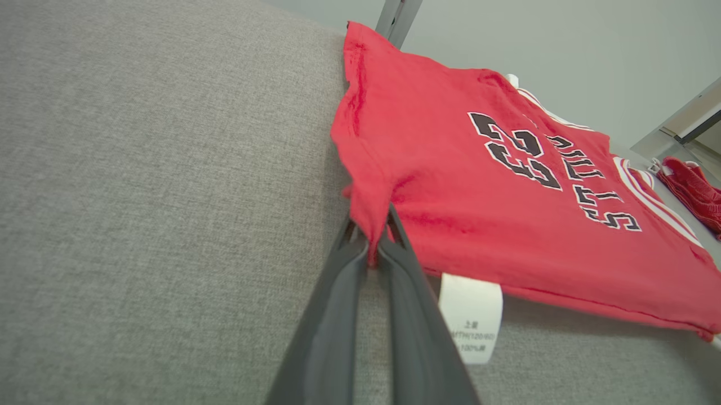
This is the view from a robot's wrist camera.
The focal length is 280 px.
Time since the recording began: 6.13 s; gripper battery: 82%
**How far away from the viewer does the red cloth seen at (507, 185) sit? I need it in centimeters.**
Maybe 21.1 cm.

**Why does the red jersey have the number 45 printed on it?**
The number printed on the jersey is actually 23, not 45.

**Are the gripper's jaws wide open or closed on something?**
They are closed, pinching a bit of the red fabric.

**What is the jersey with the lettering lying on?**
It is lying on a grey, fabric-like surface.

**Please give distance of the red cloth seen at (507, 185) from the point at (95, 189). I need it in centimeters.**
My estimate is 24.9 cm.

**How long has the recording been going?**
6.13 s

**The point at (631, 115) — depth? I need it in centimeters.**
That's 85.4 cm.

